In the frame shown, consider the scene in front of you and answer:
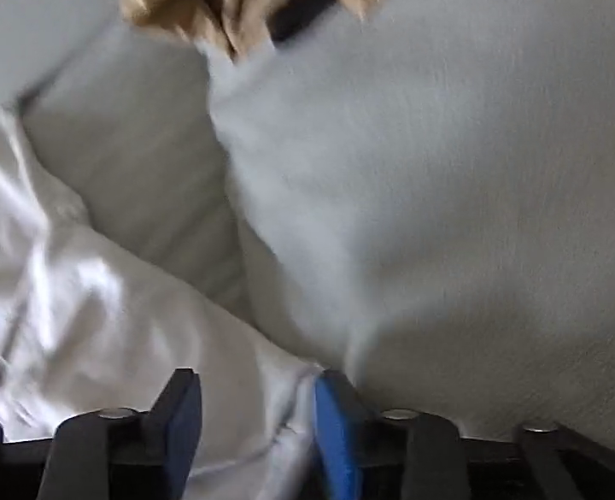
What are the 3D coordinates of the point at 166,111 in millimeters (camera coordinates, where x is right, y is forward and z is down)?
(-78, 344, -77)

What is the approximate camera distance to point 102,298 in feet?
0.860

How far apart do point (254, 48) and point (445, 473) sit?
0.179m

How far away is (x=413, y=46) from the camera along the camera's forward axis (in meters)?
0.157

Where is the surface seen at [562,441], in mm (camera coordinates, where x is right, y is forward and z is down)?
(38, 86, 28)

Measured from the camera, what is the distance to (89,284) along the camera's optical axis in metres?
0.270

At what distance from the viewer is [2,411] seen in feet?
0.863

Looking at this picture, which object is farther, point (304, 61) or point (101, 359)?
point (101, 359)

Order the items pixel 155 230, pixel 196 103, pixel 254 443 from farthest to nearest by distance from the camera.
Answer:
pixel 196 103 > pixel 155 230 > pixel 254 443

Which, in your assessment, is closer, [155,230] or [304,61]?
[304,61]

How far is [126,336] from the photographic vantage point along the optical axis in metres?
0.240

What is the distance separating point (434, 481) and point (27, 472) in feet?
0.182

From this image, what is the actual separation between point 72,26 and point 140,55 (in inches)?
5.40

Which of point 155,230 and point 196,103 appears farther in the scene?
point 196,103

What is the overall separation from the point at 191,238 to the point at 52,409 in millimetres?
92

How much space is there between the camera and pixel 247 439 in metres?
0.184

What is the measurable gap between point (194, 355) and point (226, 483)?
0.051m

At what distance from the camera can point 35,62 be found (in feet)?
1.667

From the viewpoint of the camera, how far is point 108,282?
0.863ft

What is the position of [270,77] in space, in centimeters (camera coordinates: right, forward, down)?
(-1.2, 20.7, -5.8)

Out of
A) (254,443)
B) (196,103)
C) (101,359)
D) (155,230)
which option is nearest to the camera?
(254,443)

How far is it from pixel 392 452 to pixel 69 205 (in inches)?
11.60

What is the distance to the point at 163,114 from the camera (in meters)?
0.343
